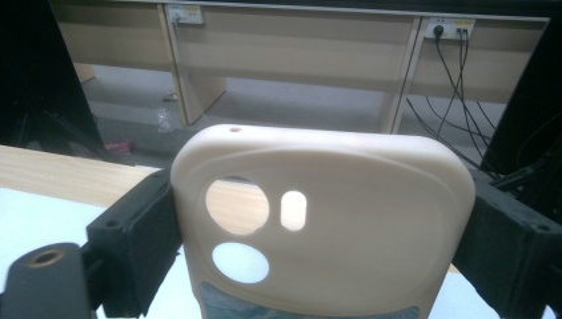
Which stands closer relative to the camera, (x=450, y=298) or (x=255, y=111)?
(x=450, y=298)

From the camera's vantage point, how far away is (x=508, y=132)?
3.443ft

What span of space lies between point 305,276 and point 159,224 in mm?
44

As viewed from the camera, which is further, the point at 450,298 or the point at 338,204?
the point at 450,298

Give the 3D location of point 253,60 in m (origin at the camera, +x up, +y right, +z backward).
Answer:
(0.501, -0.138, -1.471)

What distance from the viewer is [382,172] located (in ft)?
0.234

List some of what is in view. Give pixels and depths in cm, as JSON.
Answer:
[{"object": "cream phone case", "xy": [332, 220], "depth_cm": 7.8}]

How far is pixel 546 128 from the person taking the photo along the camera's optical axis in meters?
0.990

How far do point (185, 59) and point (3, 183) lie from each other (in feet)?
4.258

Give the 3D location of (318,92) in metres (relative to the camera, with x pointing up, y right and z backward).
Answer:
(0.521, 0.297, -2.268)

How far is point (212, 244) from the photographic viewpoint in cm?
8.7

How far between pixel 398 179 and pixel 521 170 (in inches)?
48.09

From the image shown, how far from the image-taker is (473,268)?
7.9cm

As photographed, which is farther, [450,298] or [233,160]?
[450,298]

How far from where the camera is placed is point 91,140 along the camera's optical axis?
4.372 feet

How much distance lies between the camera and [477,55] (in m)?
1.208

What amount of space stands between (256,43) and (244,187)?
1193 mm

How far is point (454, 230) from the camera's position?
0.076 m
